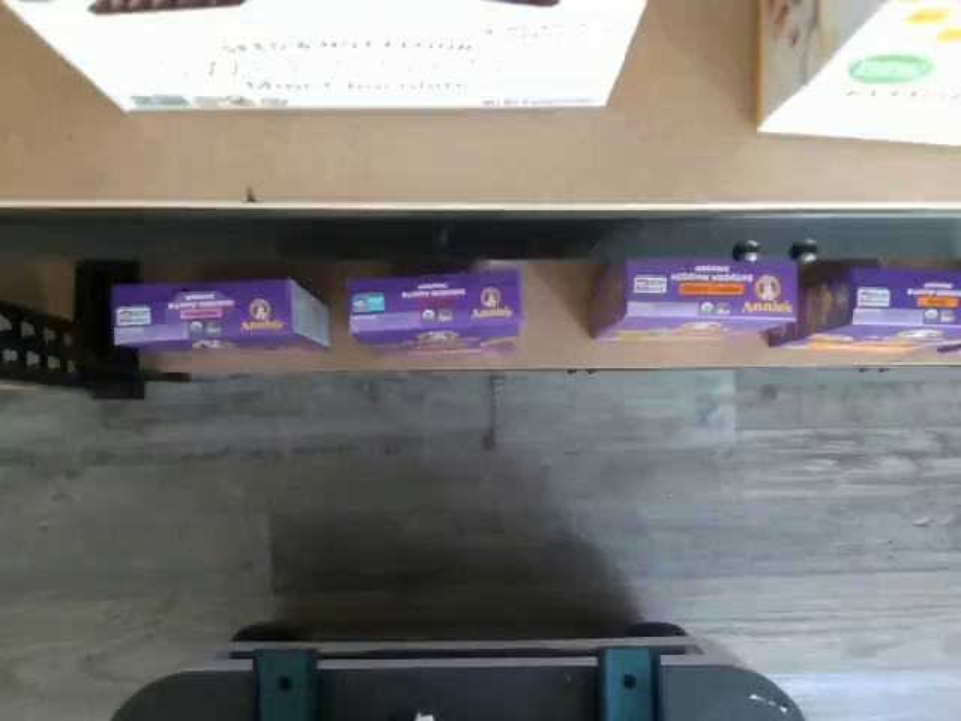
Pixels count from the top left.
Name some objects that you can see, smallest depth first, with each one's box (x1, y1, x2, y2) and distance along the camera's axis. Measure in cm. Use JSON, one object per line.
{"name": "white yellow food box", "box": [758, 0, 961, 146], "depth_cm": 21.7}
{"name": "white yellow food box", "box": [0, 0, 646, 111], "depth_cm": 22.5}
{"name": "purple Annie's box", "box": [113, 279, 330, 350], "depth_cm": 71.1}
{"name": "purple Annie's box", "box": [348, 269, 523, 353], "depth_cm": 71.5}
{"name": "purple Annie's box", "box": [592, 260, 797, 341], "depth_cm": 71.6}
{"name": "purple Annie's box", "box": [769, 264, 961, 353], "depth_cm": 74.8}

